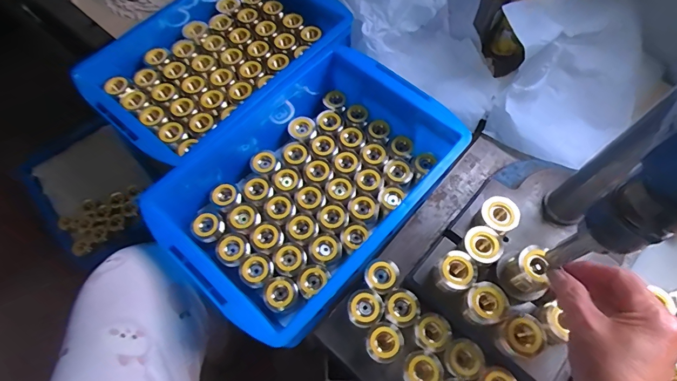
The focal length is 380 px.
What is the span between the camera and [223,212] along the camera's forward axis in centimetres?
49.9

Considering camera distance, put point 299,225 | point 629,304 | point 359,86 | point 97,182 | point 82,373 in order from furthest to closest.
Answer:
point 97,182
point 359,86
point 299,225
point 82,373
point 629,304

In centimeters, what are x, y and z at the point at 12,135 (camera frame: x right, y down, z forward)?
(-72.5, -12.2, 84.1)

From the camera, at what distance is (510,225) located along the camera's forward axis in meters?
0.414

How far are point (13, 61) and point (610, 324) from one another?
3.398 ft

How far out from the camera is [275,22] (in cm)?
60.5

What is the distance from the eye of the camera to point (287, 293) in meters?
0.454

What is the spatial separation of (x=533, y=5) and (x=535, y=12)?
1.1 centimetres

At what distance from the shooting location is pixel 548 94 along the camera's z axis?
55.3 centimetres

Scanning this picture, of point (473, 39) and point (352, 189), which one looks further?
point (473, 39)

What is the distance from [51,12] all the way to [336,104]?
50.8 cm

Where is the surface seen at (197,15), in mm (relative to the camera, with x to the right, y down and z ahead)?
(-232, -289, 624)

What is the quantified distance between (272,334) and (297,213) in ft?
0.550

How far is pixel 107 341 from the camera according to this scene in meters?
0.380

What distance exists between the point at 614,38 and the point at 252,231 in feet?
1.940

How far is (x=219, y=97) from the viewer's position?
0.538 metres

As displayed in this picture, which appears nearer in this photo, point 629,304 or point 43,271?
point 629,304

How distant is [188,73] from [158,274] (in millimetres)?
296

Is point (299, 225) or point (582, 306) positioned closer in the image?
point (582, 306)

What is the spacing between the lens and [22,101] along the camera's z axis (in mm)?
823

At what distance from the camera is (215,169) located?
516 millimetres

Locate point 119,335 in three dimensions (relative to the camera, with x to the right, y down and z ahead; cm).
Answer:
(-22.2, 14.7, 38.3)

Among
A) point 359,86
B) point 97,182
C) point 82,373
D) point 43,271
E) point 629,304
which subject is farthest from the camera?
point 43,271
